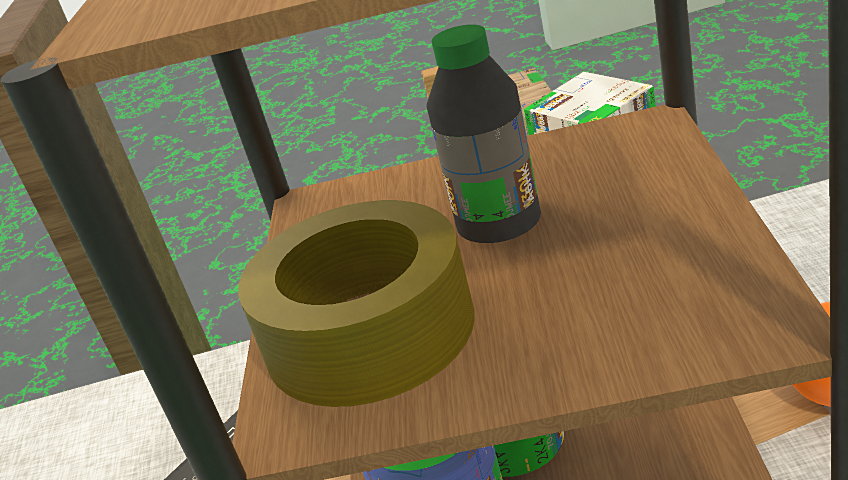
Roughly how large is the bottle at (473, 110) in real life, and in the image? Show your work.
Real size ≈ 12.6 cm
Opposite edges: (457, 26), (500, 241)
Size in the image = √((500 − 457)² + (241 − 26)²) = 219 px
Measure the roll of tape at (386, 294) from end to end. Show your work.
Real size ≈ 10.9 cm
Opposite edges: (255, 338), (463, 269)
Size in the image = √((463 − 255)² + (338 − 269)²) = 219 px
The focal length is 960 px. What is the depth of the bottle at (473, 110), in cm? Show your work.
Distance from the camera = focal length × real size / size in the image = 960 × 12.6 / 219 = 55.2 cm
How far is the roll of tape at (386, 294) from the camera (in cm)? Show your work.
Distance from the camera = focal length × real size / size in the image = 960 × 10.9 / 219 = 47.8 cm
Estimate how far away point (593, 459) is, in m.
0.686
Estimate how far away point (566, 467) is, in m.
0.685
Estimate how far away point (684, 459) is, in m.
0.667
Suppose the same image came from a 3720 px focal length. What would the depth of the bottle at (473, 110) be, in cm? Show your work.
Distance from the camera = focal length × real size / size in the image = 3720 × 12.6 / 219 = 214.0 cm
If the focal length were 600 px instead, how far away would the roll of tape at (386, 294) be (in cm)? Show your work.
Distance from the camera = focal length × real size / size in the image = 600 × 10.9 / 219 = 29.9 cm
